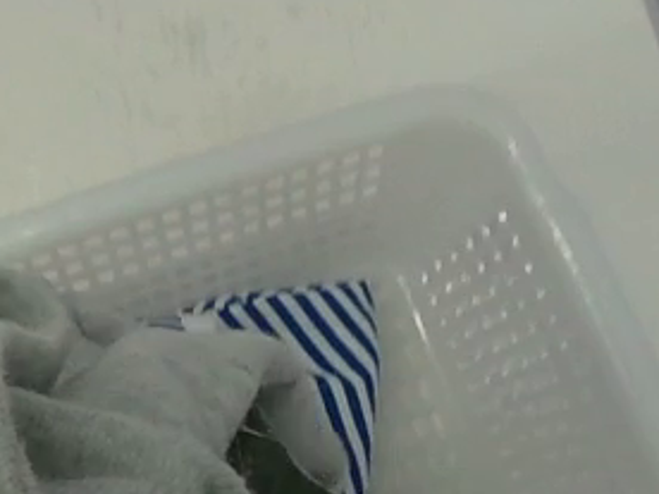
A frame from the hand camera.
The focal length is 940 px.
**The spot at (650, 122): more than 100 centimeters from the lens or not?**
nope

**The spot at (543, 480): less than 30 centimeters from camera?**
nope

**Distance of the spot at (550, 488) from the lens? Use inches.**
15.9 inches

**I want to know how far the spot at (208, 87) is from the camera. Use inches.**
18.6 inches

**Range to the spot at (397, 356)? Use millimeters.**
439 millimeters

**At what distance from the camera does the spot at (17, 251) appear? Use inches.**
13.0 inches

